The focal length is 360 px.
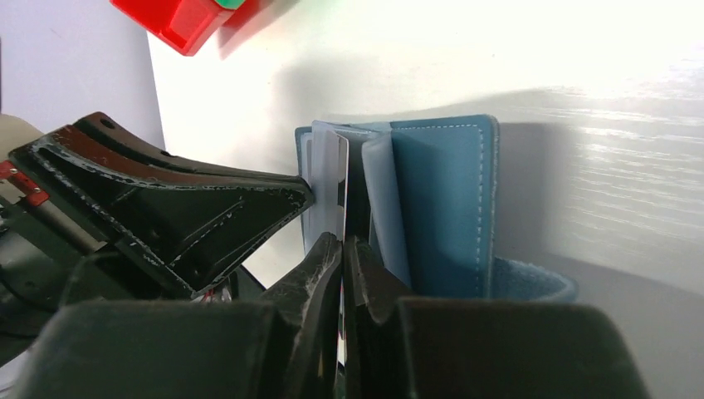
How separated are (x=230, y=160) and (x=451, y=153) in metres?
0.290

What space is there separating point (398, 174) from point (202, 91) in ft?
1.075

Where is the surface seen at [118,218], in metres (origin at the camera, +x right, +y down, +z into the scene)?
(-0.107, 0.009, 0.164)

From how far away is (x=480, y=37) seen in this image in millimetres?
121

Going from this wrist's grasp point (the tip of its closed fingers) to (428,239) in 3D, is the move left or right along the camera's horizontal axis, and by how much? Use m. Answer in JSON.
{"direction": "right", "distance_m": 0.033}

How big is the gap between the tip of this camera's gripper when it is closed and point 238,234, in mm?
76

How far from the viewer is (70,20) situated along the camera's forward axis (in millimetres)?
561

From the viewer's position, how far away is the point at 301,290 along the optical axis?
3.30 inches

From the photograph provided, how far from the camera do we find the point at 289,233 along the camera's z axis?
0.282 m

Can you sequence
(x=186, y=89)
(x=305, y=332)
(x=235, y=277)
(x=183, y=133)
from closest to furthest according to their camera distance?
(x=305, y=332)
(x=235, y=277)
(x=186, y=89)
(x=183, y=133)

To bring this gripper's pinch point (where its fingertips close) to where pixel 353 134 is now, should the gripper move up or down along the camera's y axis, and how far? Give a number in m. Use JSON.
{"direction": "up", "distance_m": 0.047}

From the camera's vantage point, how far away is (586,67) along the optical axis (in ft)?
0.321

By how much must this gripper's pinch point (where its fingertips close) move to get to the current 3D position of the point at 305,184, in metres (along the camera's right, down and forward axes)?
(-0.023, -0.026, 0.054)

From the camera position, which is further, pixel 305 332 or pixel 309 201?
pixel 309 201

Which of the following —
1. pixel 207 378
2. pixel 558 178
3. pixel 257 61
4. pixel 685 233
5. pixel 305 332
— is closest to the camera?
pixel 207 378

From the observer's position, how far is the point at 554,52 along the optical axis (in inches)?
4.08

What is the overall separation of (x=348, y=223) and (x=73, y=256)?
123 mm

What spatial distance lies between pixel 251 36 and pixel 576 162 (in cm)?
24.3

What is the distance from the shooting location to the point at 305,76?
0.710ft

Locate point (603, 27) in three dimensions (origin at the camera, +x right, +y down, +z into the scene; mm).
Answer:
(67, -45, 93)

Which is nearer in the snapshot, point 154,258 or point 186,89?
point 154,258

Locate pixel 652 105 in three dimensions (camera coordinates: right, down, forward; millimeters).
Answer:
(75, -23, 88)

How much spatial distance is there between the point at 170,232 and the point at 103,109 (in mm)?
566

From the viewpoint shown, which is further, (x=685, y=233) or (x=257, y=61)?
(x=257, y=61)

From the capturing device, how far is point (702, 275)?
3.39 inches

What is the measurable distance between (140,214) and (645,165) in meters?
0.197

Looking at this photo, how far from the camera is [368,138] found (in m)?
0.153
